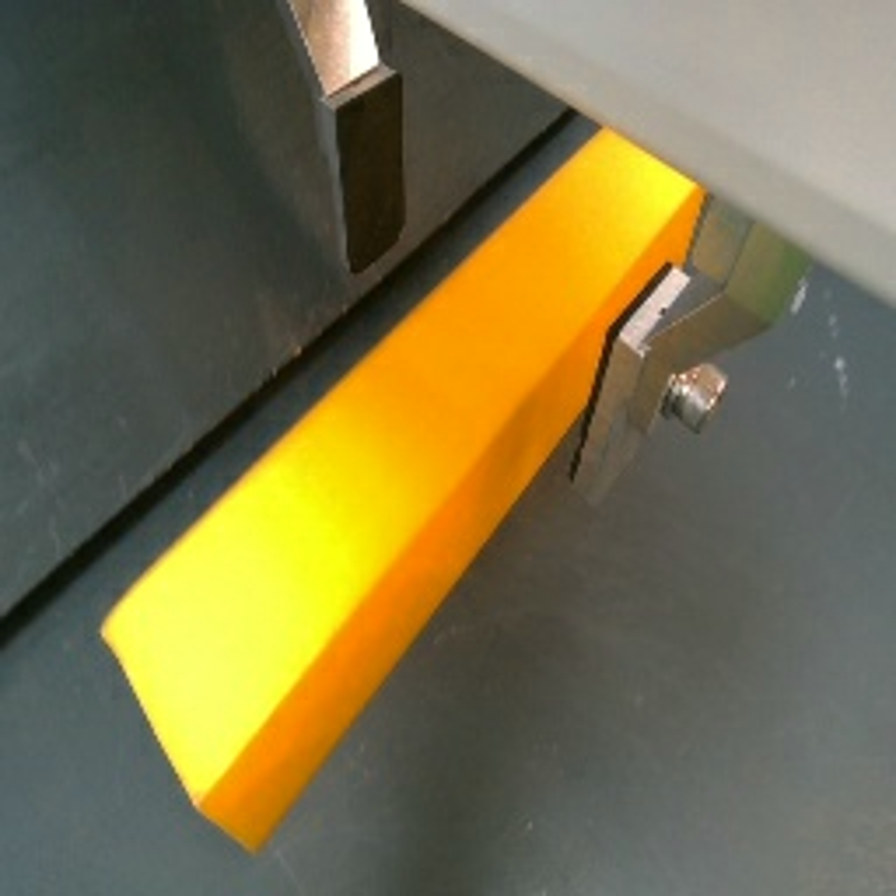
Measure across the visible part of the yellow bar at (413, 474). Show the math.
Real size: about 5.3 cm
Opposite edges: (319, 404), (490, 531)
Apparent size = sqrt((490 - 319)^2 + (531 - 404)^2) = 213 px
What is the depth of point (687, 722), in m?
0.133
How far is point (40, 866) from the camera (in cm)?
12.0
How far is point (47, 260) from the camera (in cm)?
14.2
